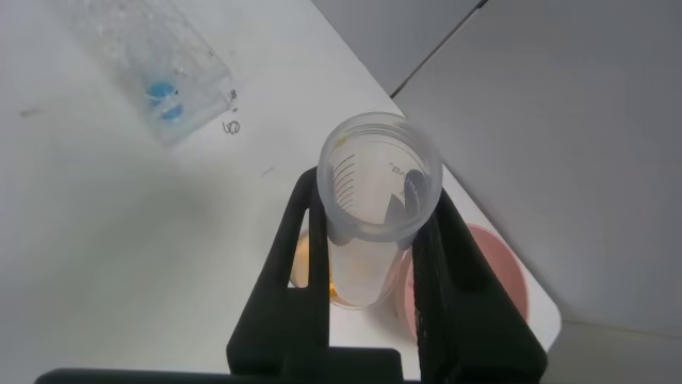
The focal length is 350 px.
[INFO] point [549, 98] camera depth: 30cm
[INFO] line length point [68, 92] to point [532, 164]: 48cm
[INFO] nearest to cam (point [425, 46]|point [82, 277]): point [82, 277]
